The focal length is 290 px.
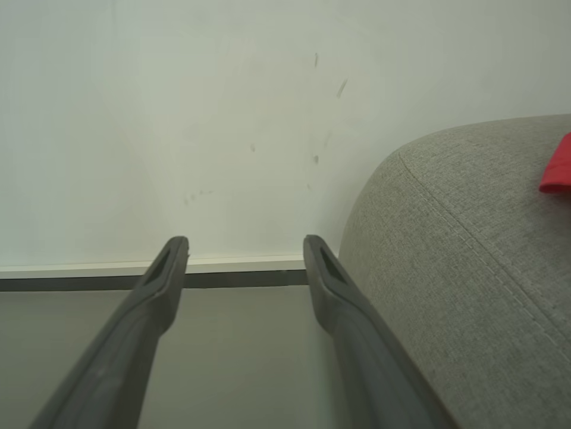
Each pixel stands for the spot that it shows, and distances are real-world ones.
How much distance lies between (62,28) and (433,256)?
462 mm

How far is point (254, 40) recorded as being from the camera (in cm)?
34.5

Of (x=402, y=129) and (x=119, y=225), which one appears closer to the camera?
(x=402, y=129)

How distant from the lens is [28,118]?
1.231 feet

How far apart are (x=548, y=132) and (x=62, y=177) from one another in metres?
0.574

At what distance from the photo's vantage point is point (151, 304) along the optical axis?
0.250 ft

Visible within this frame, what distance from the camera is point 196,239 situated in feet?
1.582

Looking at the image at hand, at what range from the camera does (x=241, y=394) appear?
0.377m

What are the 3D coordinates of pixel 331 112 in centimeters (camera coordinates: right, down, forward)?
(5.7, -13.0, 38.7)

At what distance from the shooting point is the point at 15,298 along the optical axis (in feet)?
1.727

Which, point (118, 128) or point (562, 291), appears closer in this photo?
point (562, 291)

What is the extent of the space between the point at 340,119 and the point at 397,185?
18.5cm

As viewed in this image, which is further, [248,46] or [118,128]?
[118,128]

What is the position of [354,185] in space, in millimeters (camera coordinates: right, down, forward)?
(100, -42, 439)

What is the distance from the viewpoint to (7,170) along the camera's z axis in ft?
1.351

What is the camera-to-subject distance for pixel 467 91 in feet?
1.240

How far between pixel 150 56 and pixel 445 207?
363mm

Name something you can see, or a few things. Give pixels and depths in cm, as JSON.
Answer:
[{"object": "grey woven-fabric sofa", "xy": [470, 280], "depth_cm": 14.8}]
